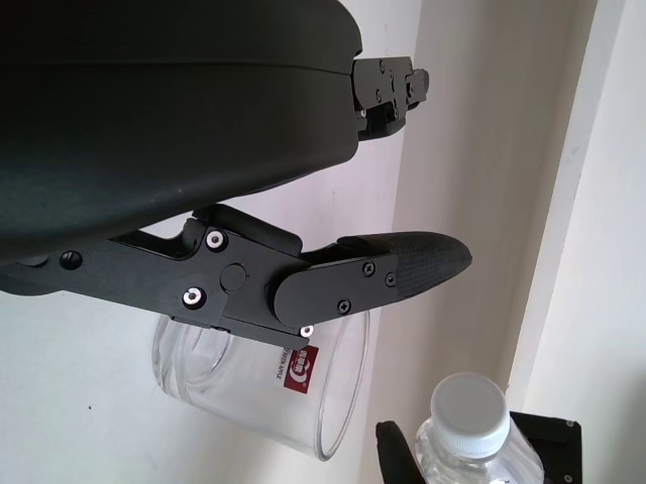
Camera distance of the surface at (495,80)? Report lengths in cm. 51cm
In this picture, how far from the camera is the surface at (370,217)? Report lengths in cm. 49cm
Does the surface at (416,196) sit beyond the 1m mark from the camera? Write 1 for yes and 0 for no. 0
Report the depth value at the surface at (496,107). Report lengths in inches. 20in
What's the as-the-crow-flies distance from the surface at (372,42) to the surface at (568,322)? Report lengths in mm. 433mm
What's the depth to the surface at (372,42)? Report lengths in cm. 41cm
